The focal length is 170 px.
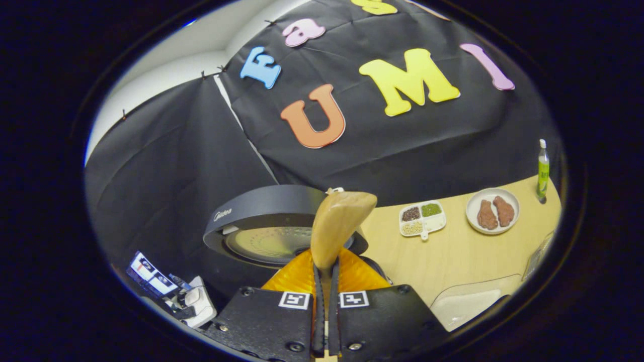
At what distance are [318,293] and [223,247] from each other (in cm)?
17.9

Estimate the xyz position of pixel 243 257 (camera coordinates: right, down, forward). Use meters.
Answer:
(-0.136, 0.144, 0.225)

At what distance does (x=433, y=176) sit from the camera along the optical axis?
1.886 ft

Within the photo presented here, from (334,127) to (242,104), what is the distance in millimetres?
563

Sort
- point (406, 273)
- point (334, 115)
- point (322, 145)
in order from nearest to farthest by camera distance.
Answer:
point (406, 273), point (334, 115), point (322, 145)

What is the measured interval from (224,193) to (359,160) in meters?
0.852

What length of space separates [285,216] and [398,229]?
19.39 inches

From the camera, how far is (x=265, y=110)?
0.739 meters

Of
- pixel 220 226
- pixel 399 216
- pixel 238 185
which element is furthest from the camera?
pixel 238 185

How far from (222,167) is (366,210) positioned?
0.965 m

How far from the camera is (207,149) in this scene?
0.771 m

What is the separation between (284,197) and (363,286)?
104 mm

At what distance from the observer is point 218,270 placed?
0.782m

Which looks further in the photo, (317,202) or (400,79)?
(400,79)

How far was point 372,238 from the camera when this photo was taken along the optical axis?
20.65 inches

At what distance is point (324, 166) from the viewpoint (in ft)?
2.509

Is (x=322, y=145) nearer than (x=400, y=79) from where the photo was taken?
No

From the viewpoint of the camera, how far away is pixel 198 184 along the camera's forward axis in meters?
0.889

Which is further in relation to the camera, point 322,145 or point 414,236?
point 322,145

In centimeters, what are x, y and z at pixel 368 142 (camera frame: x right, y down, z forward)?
(19.3, -20.0, 64.6)

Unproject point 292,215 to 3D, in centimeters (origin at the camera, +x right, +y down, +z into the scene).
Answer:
(-2.5, 2.9, 12.9)

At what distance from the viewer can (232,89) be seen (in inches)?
28.36

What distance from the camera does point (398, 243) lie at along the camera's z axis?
44.2 centimetres
